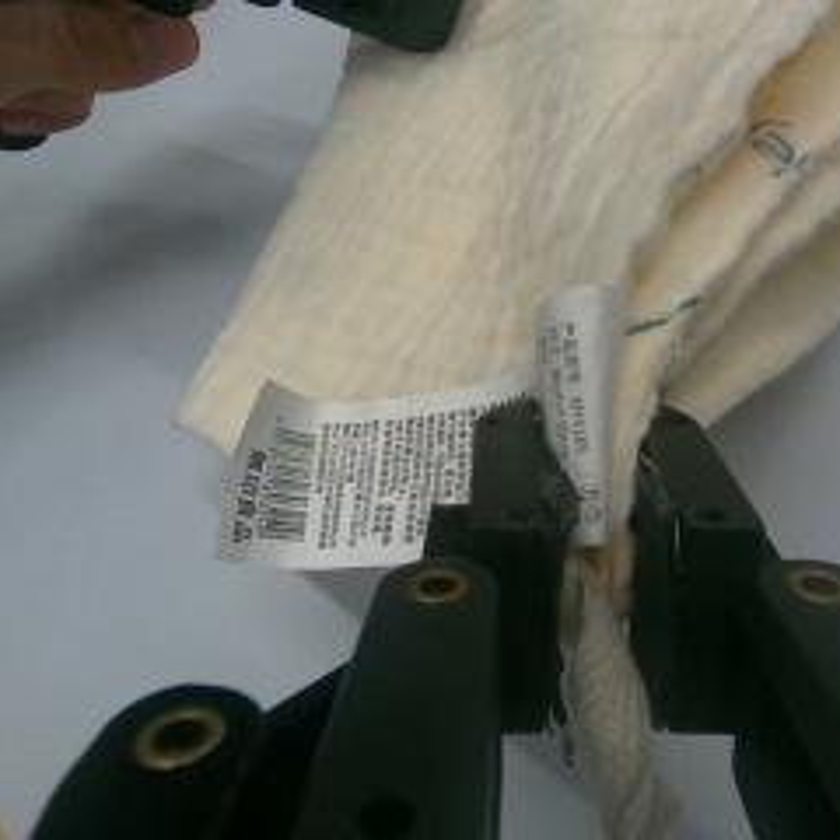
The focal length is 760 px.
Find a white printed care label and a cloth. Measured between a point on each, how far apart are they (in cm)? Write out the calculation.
White printed care label: at (579, 320), depth ≈ 9.6 cm
Cloth: at (484, 218), depth ≈ 15.9 cm
Gap across the image ≈ 3.3 cm
Depth gap = 15.9 - 9.6 = 6.3 cm
Distance = √(gap across the image² + depth gap²) = √(3.3² + 6.3²) = 7.1 cm
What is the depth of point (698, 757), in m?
0.119
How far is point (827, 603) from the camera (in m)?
0.068
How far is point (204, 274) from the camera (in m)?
0.251
